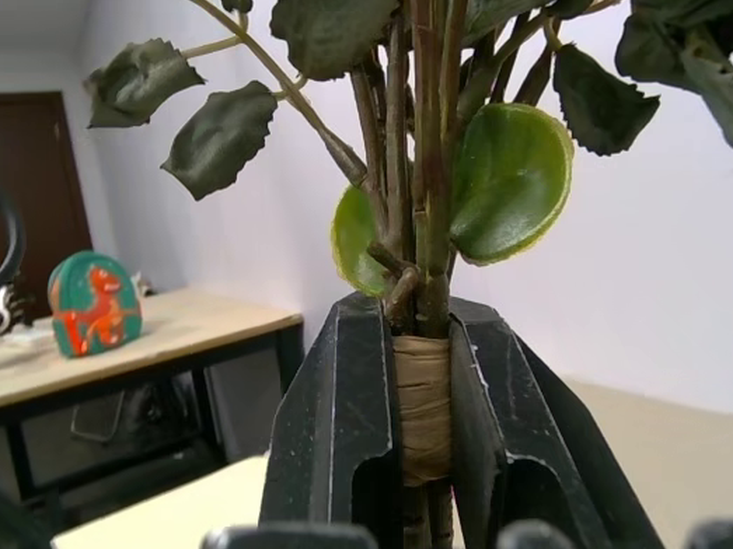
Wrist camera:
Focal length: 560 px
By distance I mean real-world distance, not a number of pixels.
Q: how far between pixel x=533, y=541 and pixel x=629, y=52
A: approx. 8.4 cm
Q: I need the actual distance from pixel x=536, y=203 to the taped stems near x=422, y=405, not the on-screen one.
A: approx. 3.6 cm
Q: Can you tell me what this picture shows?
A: A black gripper holds a bundle of leafy plant stems wrapped in brown tape, with a pale wall and a wooden-topped table behind it.
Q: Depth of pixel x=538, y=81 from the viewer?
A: approx. 10.6 cm
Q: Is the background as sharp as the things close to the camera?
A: No, the background looks somewhat softer and blurrier than the plant and gripper up close.
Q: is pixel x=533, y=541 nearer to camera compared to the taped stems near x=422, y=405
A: yes
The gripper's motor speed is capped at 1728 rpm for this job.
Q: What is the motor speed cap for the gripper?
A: 1728 rpm
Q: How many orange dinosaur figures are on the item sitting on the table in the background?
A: One
